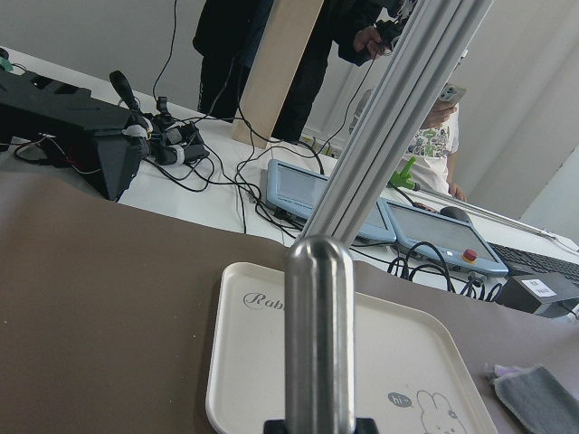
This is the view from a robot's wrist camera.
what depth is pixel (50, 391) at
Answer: 30.8 cm
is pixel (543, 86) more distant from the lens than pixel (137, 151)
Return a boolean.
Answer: true
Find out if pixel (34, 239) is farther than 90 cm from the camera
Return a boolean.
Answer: false
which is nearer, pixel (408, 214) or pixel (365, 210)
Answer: pixel (365, 210)
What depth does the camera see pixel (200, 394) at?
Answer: 35.4 cm
